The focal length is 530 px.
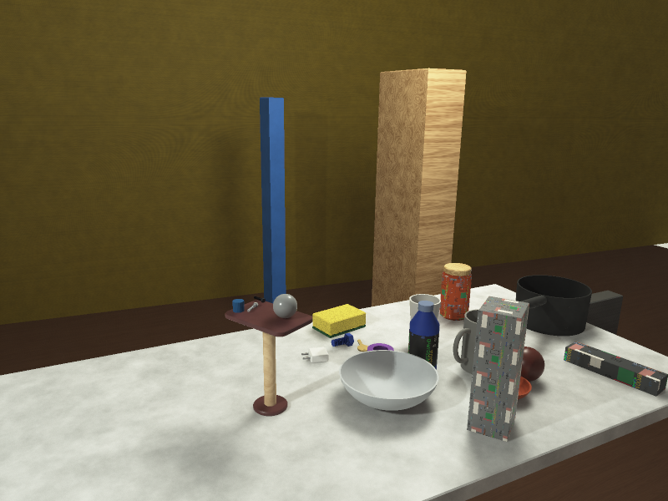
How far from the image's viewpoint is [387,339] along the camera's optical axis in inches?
47.50

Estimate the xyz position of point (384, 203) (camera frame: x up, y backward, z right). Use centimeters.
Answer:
(21.6, -242.0, 23.2)

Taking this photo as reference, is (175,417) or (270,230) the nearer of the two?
(175,417)

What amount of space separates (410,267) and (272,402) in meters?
1.453

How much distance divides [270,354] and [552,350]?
2.136 ft

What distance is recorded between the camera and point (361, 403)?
0.948 meters

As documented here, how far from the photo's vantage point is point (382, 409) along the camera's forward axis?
90.5 cm

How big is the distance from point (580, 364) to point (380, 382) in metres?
0.429

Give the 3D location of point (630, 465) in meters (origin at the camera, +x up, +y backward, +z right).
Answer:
(-0.818, -2.008, 1.129)

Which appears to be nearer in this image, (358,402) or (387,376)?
(358,402)

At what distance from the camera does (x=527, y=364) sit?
1000 mm

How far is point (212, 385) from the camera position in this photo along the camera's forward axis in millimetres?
1001

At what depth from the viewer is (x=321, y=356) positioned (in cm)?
109.0

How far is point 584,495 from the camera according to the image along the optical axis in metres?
1.850

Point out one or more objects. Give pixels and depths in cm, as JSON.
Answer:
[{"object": "ball", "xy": [285, 306], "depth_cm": 85.1}, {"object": "sponge", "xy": [338, 321], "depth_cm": 121.1}, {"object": "box", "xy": [497, 366], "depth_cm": 82.4}, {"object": "bottle", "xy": [424, 333], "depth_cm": 102.6}]

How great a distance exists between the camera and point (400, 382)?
1010 mm

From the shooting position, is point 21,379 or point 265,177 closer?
point 21,379

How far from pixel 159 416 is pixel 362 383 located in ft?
1.207
